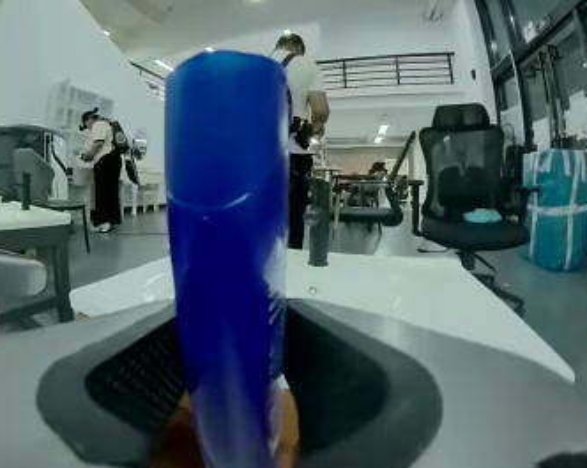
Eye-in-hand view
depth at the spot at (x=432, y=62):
4.96 m
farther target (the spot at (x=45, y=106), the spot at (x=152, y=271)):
the spot at (x=45, y=106)
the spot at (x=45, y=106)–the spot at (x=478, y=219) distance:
4.15 m
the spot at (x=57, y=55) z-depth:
1.99 m
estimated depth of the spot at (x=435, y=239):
1.18 m
